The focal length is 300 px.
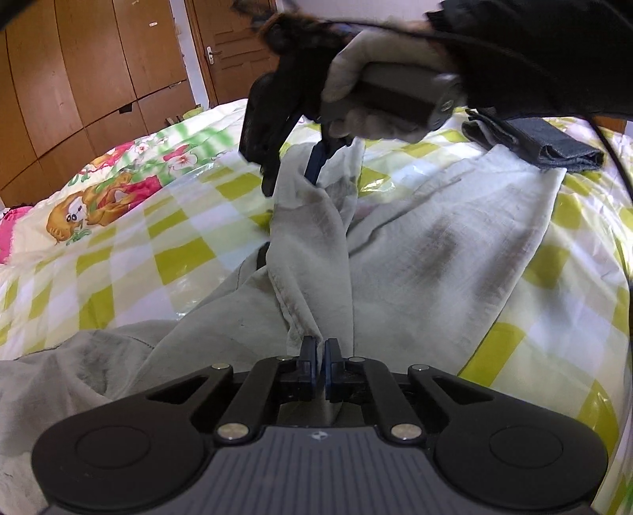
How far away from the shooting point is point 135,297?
0.228m

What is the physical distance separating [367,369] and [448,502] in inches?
2.27

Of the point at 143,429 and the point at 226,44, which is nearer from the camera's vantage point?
the point at 143,429

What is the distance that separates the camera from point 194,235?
11.60 inches

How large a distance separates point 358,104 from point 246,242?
15.3 centimetres

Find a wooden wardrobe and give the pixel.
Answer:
[79,79]

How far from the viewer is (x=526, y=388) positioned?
121mm

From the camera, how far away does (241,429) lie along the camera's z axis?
5.9 cm

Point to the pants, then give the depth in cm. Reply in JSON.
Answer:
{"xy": [415, 253], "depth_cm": 21.9}

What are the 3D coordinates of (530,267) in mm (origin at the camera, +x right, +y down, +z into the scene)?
(168, -4, 190)

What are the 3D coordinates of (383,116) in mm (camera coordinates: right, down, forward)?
(42, -102, 171)

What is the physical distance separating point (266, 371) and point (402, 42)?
0.182m

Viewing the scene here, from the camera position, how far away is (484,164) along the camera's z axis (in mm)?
328

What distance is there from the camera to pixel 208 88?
7.091 feet

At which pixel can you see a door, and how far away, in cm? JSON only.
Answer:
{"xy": [233, 43], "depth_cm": 204.5}

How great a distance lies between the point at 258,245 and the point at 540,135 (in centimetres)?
47.9

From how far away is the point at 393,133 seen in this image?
0.591ft

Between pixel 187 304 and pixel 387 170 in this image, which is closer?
pixel 187 304

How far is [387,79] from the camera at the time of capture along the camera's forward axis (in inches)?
5.86

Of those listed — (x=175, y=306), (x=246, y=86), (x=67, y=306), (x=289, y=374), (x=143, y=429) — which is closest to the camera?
(x=143, y=429)

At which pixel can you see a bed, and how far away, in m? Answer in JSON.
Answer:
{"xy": [166, 253], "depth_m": 0.269}
